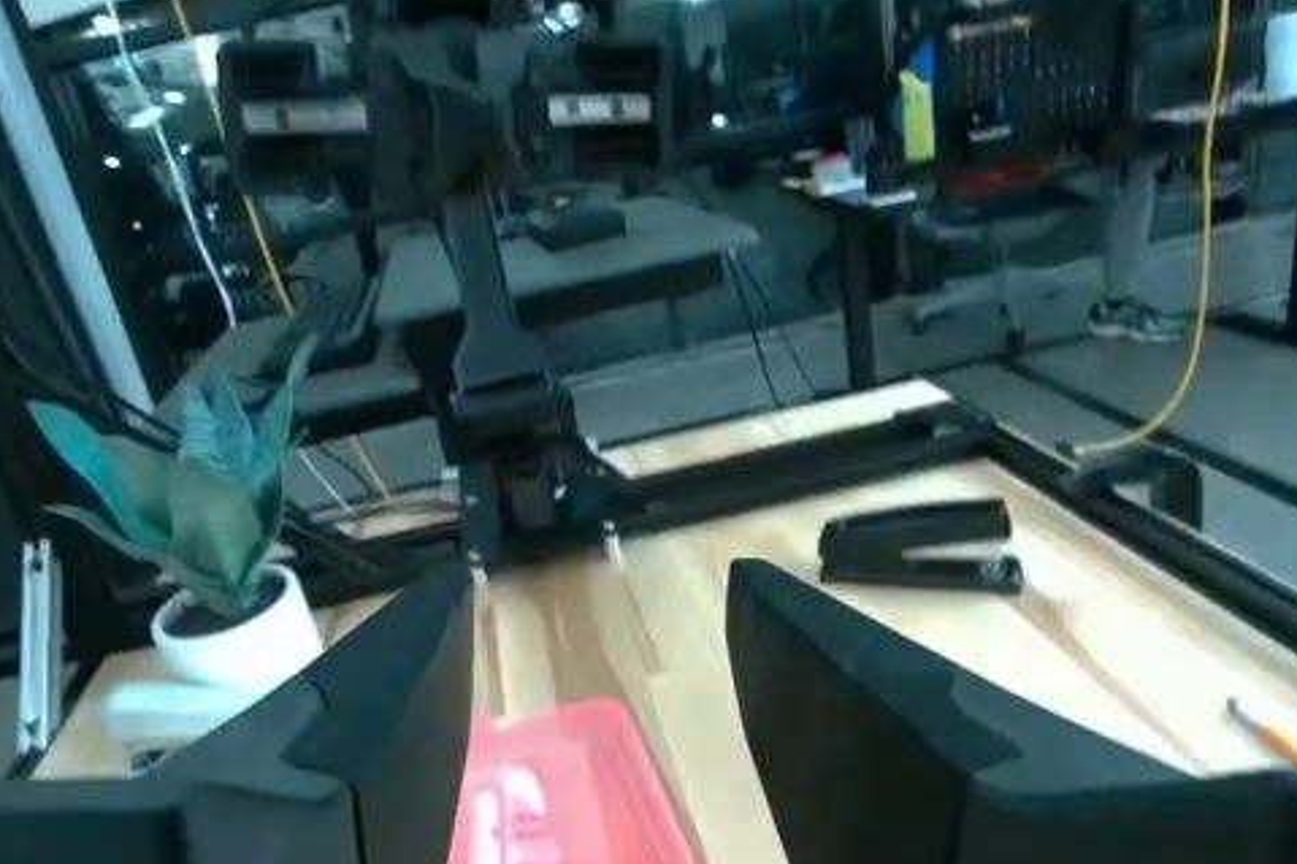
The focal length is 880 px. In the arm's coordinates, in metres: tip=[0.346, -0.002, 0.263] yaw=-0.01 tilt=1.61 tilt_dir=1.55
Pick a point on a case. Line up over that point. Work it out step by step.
Case: at (553, 811)
Going straight down, the gripper lands: below the image
Offset right in the image: about -0.050 m
Offset up in the image: about 0.266 m
Image right, in the arm's axes = (cos(yaw), sin(yaw)) = (cos(-0.01), sin(-0.01)) = (1.000, -0.010)
Image up, in the arm's axes = (-sin(yaw), cos(yaw)) = (0.010, 1.000)
Move = offset right * image right + offset up * image up = -0.050 * (1.000, -0.010) + 0.266 * (0.010, 1.000) = (-0.047, 0.267) m
Goal = tip + move = (0.346, -0.002) + (-0.047, 0.267) = (0.299, 0.265) m
Length of the move = sqrt((-0.047)^2 + 0.267^2) = 0.271 m
Lined up before moving (within 0.02 m)? 0.271 >= 0.02, so no
